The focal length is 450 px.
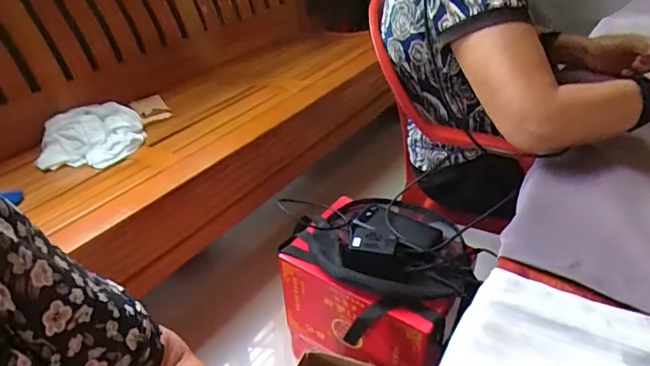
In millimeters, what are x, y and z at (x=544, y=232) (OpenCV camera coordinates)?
(247, 56, 508)

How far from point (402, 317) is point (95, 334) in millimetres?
514

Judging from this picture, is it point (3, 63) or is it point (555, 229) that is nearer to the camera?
point (555, 229)

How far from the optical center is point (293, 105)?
1.09 metres

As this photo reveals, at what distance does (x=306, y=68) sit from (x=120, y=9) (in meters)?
0.54

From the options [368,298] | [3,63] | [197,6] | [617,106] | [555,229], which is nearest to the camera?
[555,229]

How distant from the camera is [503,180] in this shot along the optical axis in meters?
0.78

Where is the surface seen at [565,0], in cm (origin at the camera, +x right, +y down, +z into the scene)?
(52.9, -40.1, 99.5)

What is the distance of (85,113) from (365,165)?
74.5 cm

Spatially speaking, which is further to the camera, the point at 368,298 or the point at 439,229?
the point at 439,229

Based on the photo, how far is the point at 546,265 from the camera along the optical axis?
0.47 meters

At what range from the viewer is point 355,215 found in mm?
843

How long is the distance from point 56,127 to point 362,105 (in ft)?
2.65

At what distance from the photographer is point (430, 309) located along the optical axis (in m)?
0.69

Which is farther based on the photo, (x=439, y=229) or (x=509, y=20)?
(x=439, y=229)

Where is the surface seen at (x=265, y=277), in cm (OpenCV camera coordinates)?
(-14.7, 23.3, 111.0)

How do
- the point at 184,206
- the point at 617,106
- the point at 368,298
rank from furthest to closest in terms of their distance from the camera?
the point at 184,206
the point at 368,298
the point at 617,106

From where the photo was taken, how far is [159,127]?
43.62 inches

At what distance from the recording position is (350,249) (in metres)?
0.73

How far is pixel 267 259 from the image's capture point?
111.4 cm

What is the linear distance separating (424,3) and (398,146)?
66.8cm

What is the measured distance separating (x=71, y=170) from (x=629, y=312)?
3.342 ft

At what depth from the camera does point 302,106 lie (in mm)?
1124
